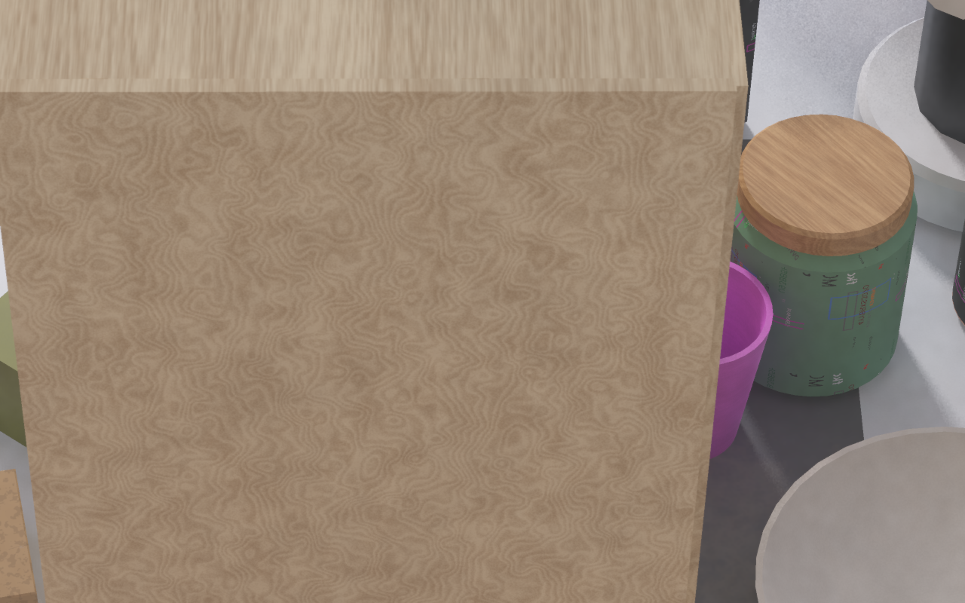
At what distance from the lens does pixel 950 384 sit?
165.2 cm

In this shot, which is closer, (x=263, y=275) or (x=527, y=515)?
(x=263, y=275)

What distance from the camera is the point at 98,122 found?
39.59 inches

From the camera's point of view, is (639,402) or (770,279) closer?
(639,402)

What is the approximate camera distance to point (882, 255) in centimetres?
157.9

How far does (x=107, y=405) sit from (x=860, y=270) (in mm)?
562

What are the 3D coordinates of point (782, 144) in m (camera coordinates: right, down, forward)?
(0.139, -0.073, 1.600)

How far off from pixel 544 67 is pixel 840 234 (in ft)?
1.88

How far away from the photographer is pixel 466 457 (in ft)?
3.67

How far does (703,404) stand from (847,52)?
0.73 metres

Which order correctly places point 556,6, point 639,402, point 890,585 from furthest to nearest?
point 890,585
point 639,402
point 556,6

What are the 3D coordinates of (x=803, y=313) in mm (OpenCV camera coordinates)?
(148, 5, 1595)

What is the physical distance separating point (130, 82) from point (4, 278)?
702 millimetres

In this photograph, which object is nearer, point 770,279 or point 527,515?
point 527,515

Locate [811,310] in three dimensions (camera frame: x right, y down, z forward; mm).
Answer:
(151, 4, 1593)

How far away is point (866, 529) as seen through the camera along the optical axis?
5.147 feet

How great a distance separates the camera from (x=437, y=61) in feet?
3.31

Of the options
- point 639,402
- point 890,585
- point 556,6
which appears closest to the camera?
point 556,6

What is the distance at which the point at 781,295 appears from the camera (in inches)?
62.65

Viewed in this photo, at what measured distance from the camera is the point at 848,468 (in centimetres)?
156.2

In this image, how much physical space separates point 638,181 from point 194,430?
0.18 metres

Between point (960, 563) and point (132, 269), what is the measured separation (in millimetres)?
625

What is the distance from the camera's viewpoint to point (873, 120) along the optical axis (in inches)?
67.88
